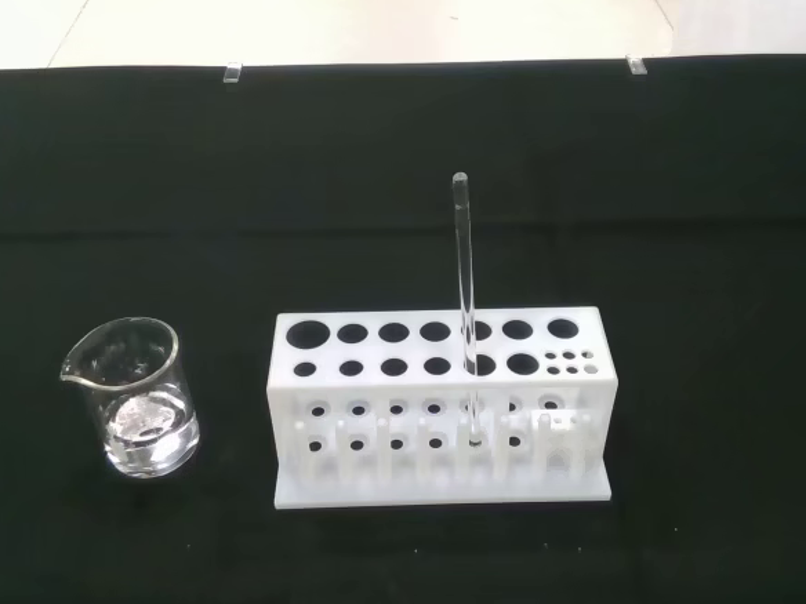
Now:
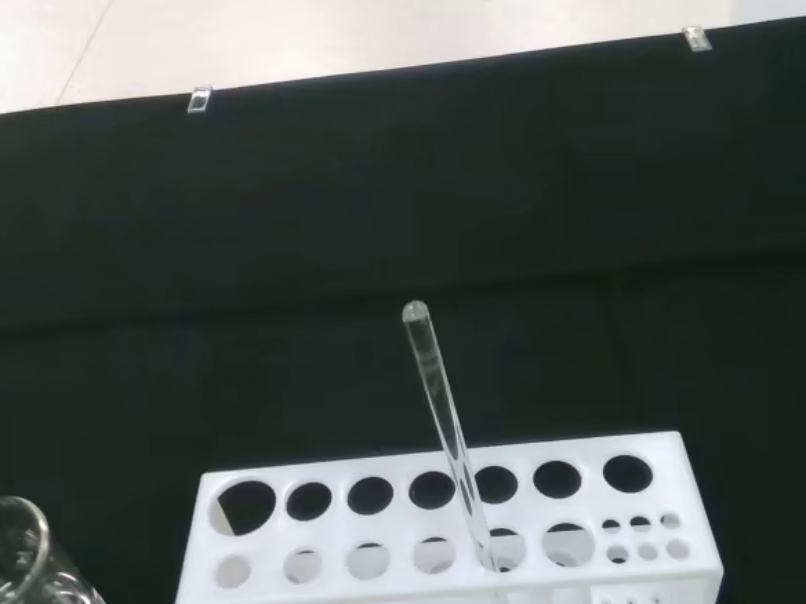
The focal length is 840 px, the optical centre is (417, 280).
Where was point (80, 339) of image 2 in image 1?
[151, 242]
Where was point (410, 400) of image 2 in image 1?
[407, 299]
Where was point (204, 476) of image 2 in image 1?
[279, 315]
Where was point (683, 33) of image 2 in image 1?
[626, 59]
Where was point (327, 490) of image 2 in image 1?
[364, 328]
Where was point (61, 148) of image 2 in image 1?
[118, 100]
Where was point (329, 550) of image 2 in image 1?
[367, 360]
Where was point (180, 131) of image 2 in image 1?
[218, 95]
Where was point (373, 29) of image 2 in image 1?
[349, 33]
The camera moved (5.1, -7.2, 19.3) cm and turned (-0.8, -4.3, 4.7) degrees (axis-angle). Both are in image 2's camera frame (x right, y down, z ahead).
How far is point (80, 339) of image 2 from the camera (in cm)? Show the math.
Match in image 1: (151, 242)
Lens distortion: small
Without the rotation = (151, 242) rotated by (0.8, 4.3, -4.7) degrees = (216, 250)
Parallax in x = 216 - 80 = 136 px
Pixels from centre = 216 - 417 = -201 px
Depth = (focal length * move right - pixels from centre * move ahead) / parallax = (840 * 5.1 - (-201) * 19.3) / 136 = (4284 - (-3879.3)) / 136 = 8163.3 / 136 = 60.0 cm
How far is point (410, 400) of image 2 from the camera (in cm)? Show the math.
Match in image 1: (407, 299)
Lens distortion: small
Without the rotation = (407, 299) rotated by (0.8, 4.3, -4.7) degrees = (471, 285)
Parallax in y = 285 - 400 = -115 px
Pixels from centre = 285 - 280 = 5 px
Depth = (focal length * move down - pixels from centre * move ahead) / parallax = (840 * (-7.2) - 5 * 19.3) / (-115) = (-6048 - 96.5) / (-115) = -6144.5 / (-115) = 53.4 cm
